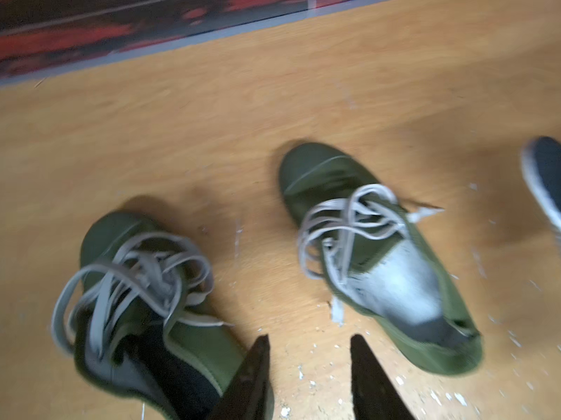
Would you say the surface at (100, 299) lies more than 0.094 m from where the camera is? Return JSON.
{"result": true}
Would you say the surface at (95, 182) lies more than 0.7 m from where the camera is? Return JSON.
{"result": false}
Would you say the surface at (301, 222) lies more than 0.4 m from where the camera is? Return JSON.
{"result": false}
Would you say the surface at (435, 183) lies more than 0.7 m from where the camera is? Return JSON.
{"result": false}
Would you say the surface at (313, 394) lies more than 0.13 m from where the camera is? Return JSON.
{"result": true}
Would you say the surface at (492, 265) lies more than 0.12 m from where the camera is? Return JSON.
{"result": true}
